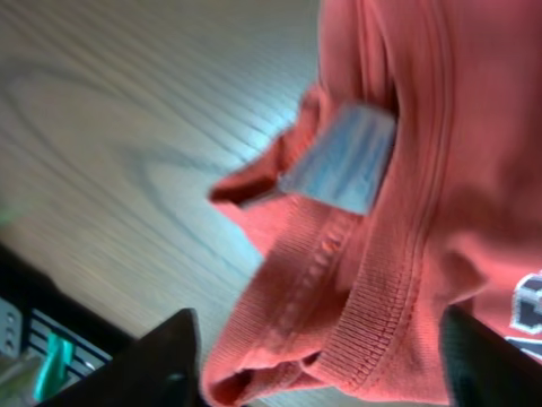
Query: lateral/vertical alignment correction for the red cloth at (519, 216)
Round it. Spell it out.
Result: right by six centimetres; up by two centimetres
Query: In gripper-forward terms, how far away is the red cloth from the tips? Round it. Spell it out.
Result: three centimetres
